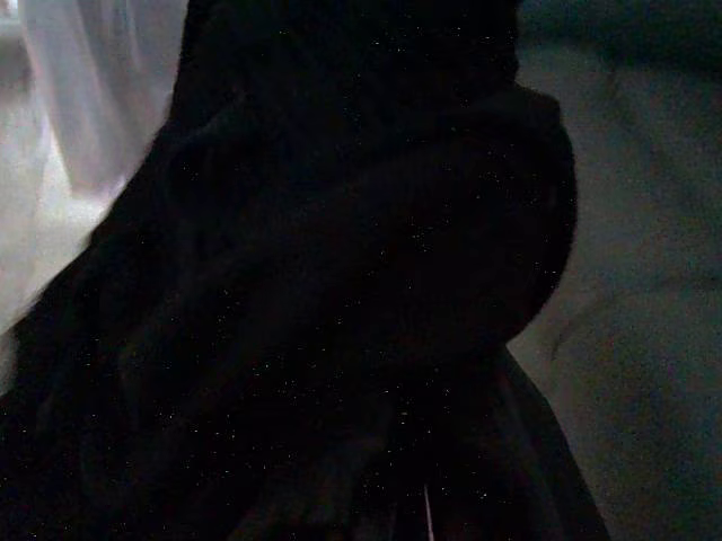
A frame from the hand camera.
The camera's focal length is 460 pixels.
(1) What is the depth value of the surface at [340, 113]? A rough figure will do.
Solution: Approximately 69 millimeters.
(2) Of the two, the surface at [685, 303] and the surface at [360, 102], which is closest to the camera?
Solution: Looks like the surface at [360, 102].
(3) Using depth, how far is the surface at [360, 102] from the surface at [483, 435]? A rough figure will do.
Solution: 50 millimeters or so.
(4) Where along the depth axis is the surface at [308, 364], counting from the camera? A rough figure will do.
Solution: Looks like 60 millimeters.
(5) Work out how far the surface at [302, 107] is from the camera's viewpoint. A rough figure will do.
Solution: 73 millimeters.
